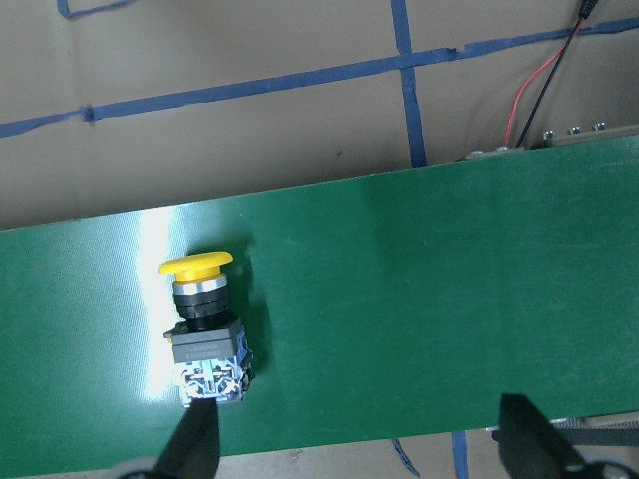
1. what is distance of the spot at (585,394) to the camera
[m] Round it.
I'd say 0.26 metres.
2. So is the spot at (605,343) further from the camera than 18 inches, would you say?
No
